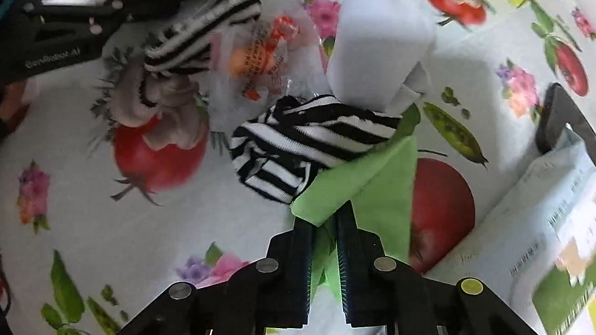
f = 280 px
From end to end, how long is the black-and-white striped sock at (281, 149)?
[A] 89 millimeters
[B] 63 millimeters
B
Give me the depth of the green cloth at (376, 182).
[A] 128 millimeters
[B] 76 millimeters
A
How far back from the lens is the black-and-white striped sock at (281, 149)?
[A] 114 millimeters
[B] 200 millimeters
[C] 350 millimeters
A
